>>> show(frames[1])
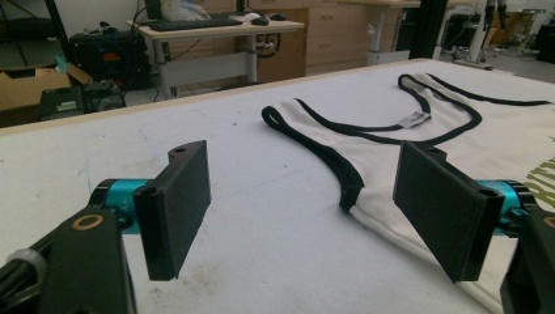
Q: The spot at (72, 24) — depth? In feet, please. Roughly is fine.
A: Looks like 7 feet.
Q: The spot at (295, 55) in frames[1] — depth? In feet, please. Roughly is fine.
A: Maybe 7 feet.
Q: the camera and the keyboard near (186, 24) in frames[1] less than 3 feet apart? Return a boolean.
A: false
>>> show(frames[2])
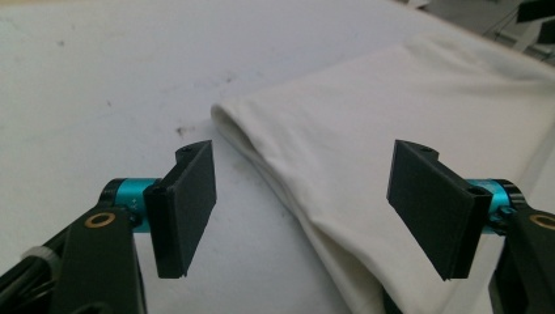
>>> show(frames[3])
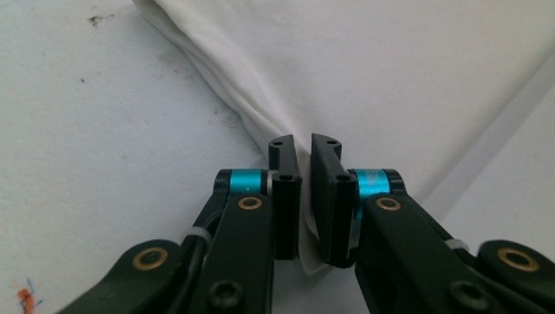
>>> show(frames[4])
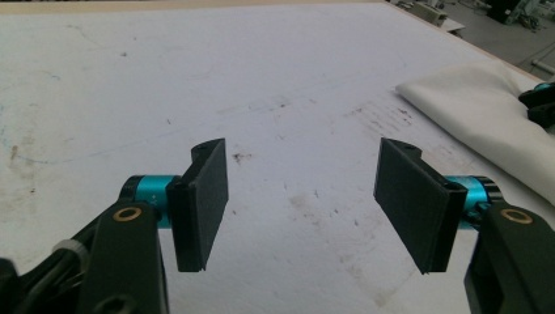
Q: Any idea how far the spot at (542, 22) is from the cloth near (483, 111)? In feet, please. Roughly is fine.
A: ~15 feet
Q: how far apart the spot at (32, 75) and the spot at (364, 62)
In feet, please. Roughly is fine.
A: I get 1 foot.
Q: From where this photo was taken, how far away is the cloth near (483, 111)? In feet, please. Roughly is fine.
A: Close to 1 foot.
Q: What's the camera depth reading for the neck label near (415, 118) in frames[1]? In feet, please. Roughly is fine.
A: Approximately 1 foot.
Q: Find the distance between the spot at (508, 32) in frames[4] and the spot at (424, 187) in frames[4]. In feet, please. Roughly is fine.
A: Around 13 feet.
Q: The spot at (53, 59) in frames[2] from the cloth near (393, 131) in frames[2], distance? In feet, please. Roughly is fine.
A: Somewhere around 1 foot.
